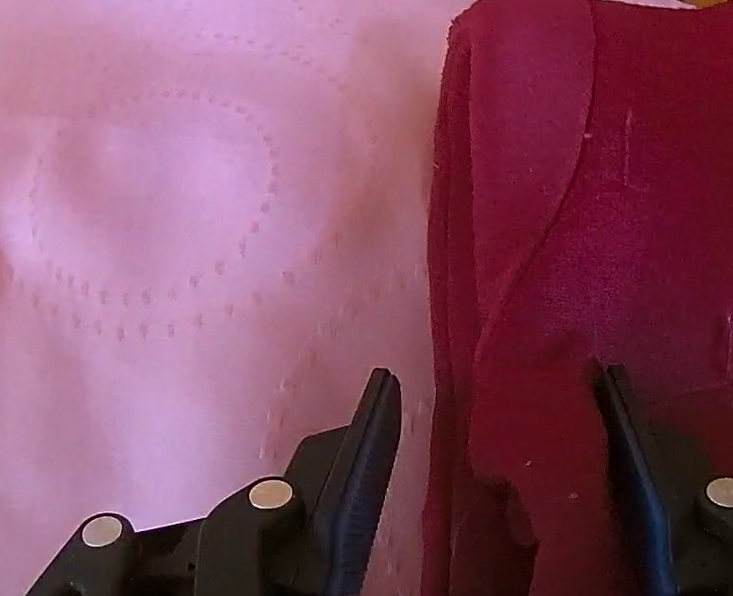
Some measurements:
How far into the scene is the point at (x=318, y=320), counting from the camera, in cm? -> 18.8 centimeters.
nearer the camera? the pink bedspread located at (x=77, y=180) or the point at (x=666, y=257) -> The point at (x=666, y=257).
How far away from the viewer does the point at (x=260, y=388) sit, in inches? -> 6.9 inches.
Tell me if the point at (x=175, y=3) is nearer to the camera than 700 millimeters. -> Yes.
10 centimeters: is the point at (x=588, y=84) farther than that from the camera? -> Yes.
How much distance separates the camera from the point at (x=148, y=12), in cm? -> 27.9 centimeters.
